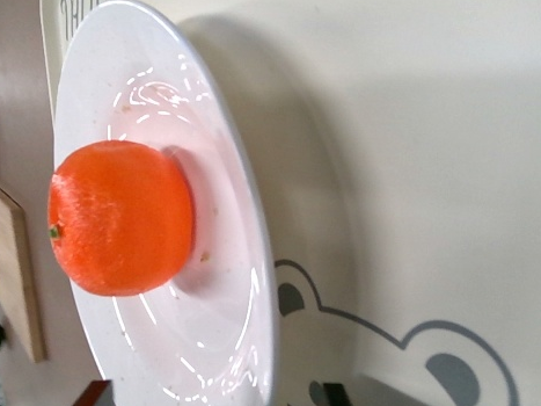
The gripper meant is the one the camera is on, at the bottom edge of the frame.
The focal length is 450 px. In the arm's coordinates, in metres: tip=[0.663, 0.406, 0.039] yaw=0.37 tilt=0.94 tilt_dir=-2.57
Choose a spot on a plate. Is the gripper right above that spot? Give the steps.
Plate: at (183, 348)
Going straight down, the gripper lands at: (291, 367)
Gap right in the image ≈ -0.075 m
Gap up in the image ≈ -0.022 m (as if seen from straight overhead; perspective puts the point's pixel above the landing spot)
Image right, in the arm's axes = (cos(yaw), sin(yaw)) = (cos(0.37), sin(0.37)) = (0.932, 0.362)
Image up, in the arm's axes = (-sin(yaw), cos(yaw)) = (-0.362, 0.932)
Move = gap right × image right + gap up × image up = -0.075 × (0.932, 0.362) + (-0.022) × (-0.362, 0.932) = (-0.062, -0.048) m
Goal = tip + move = (0.663, 0.406) + (-0.062, -0.048) = (0.601, 0.358) m
Distance to move = √((-0.062)² + (-0.048)²) = 0.078 m
Lined up (within 0.02 m)? 0.078 ≥ 0.02, so no
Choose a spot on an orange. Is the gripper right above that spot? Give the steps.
Orange: at (119, 194)
Going straight down, the gripper lands at: (291, 367)
Gap right in the image ≈ -0.060 m
Gap up in the image ≈ 0.068 m
Image right, in the arm's axes = (cos(yaw), sin(yaw)) = (cos(0.37), sin(0.37)) = (0.932, 0.362)
Image up, in the arm's axes = (-sin(yaw), cos(yaw)) = (-0.362, 0.932)
Move = gap right × image right + gap up × image up = -0.060 × (0.932, 0.362) + 0.068 × (-0.362, 0.932) = (-0.081, 0.042) m
Goal = tip + move = (0.663, 0.406) + (-0.081, 0.042) = (0.582, 0.448) m
Distance to move = √((-0.081)² + 0.042²) = 0.091 m
Lined up (within 0.02 m)? 0.091 ≥ 0.02, so no
